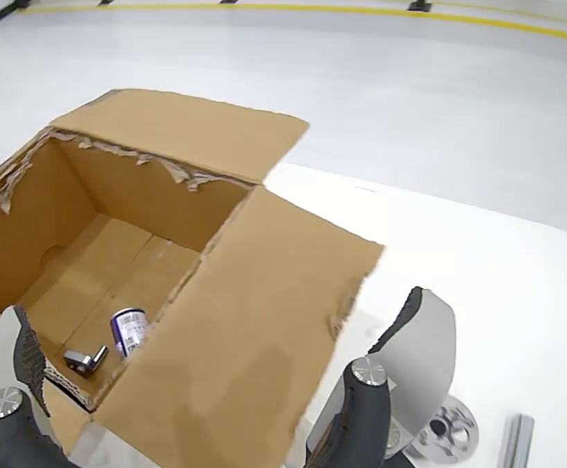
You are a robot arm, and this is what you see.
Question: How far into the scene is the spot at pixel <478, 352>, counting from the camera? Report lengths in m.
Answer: Around 0.375 metres

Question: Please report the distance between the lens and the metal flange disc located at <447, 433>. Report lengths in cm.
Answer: Around 28.1 centimetres

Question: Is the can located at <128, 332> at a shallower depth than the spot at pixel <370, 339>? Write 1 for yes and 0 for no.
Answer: 1

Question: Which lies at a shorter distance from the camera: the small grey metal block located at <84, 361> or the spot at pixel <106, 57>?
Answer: The small grey metal block located at <84, 361>

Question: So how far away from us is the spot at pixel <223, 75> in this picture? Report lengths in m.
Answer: Around 2.138 metres

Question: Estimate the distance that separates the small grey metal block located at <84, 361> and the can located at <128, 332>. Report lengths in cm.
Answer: Around 7.0 centimetres

